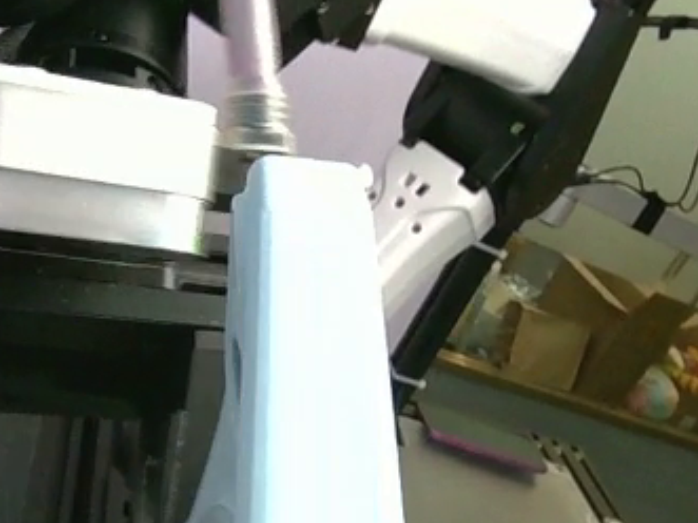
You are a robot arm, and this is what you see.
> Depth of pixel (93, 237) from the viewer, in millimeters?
138 millimeters
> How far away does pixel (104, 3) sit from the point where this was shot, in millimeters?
231 millimeters
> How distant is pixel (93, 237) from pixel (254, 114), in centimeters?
3.5 centimeters
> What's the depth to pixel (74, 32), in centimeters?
22.4 centimeters
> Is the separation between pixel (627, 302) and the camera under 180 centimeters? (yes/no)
no
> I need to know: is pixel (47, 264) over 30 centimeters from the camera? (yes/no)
no
